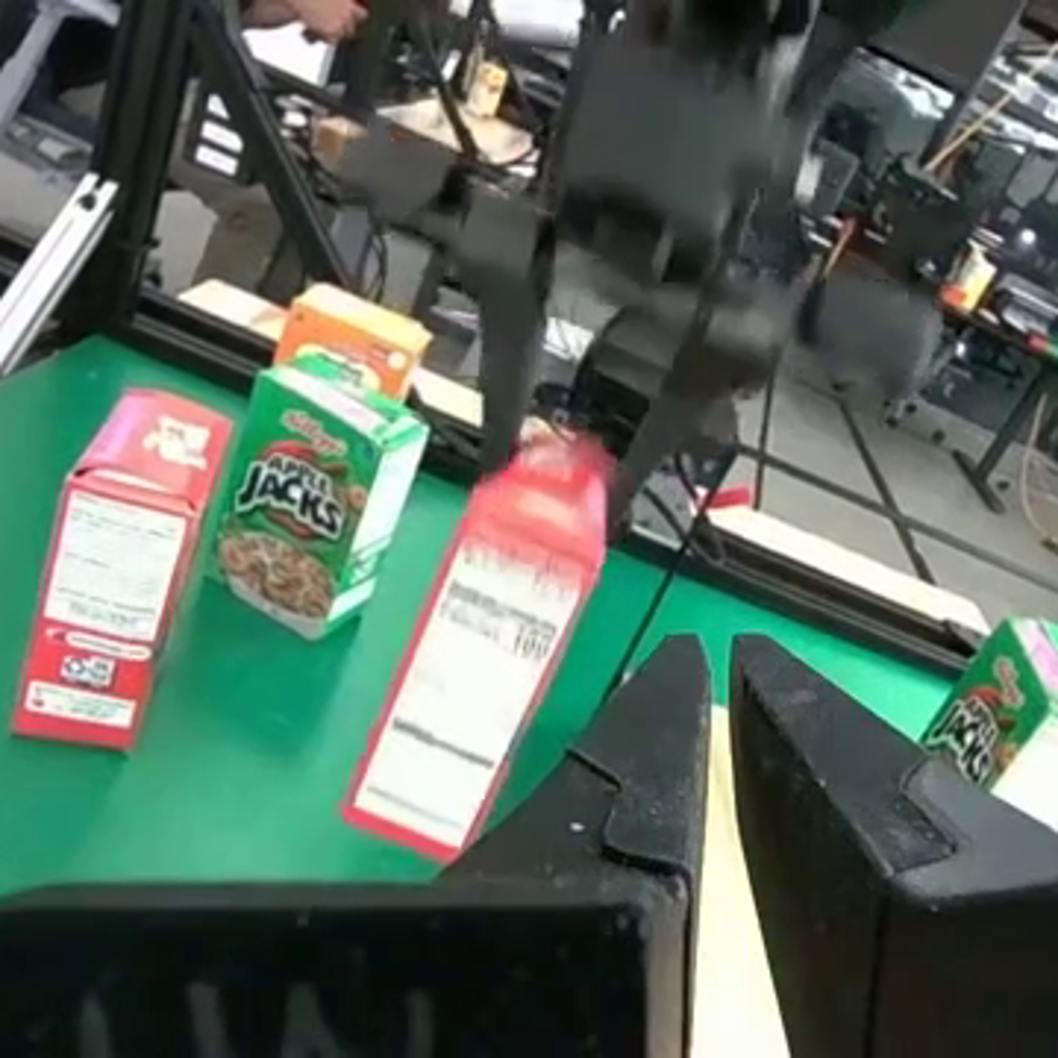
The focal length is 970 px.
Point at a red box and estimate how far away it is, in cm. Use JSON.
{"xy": [136, 495], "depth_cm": 32.0}
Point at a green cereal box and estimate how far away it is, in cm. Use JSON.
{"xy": [327, 456], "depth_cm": 44.1}
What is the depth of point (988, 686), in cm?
42.9
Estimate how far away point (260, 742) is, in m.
0.411
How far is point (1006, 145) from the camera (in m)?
4.437
